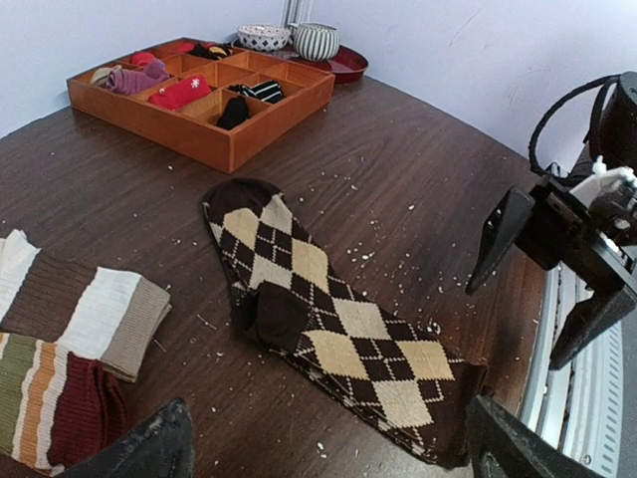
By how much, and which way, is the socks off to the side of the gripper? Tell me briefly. Close to 0.5 cm right.
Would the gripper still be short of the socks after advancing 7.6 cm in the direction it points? Yes.
